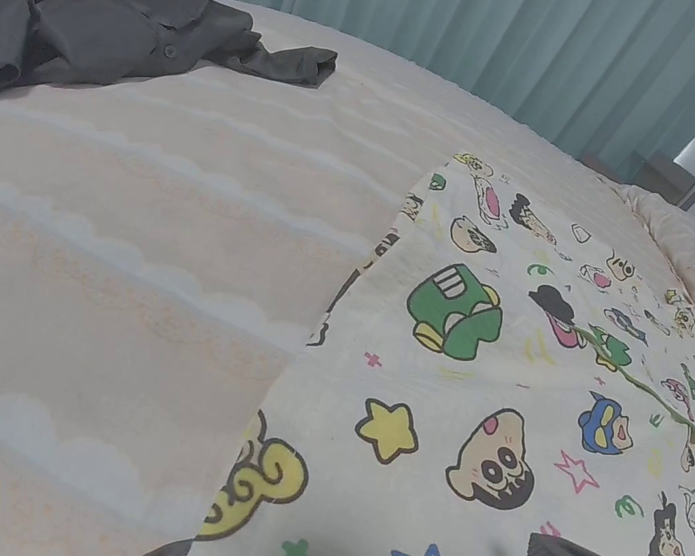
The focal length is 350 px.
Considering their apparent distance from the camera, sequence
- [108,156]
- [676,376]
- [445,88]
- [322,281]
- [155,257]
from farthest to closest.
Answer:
[445,88] → [676,376] → [108,156] → [322,281] → [155,257]

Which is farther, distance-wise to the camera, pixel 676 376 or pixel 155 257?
pixel 676 376

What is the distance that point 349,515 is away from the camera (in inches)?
3.21

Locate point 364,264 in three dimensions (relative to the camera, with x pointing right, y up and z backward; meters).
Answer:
(0.008, 0.007, -0.174)

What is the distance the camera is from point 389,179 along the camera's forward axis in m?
0.272

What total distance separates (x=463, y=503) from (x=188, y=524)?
8.6cm

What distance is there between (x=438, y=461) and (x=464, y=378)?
45mm

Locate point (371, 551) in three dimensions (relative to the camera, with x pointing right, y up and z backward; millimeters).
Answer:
(6, -74, -77)

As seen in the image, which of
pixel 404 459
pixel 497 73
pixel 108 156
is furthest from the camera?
pixel 497 73

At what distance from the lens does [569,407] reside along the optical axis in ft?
0.503

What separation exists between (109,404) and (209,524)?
0.160 ft

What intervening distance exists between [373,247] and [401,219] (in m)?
0.040

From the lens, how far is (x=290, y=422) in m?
0.093

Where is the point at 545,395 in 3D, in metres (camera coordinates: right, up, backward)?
(0.098, -0.054, -0.152)

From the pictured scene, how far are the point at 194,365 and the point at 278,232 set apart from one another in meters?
0.089

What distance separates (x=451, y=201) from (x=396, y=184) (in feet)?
0.140

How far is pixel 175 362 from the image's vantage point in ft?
0.357

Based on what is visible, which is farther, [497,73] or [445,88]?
[497,73]

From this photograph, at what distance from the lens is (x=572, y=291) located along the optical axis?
0.854 ft

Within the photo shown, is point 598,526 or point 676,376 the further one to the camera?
point 676,376

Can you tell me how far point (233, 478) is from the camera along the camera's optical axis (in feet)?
0.256

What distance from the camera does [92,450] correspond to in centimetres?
7.8

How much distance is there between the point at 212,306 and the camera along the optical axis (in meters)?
0.132
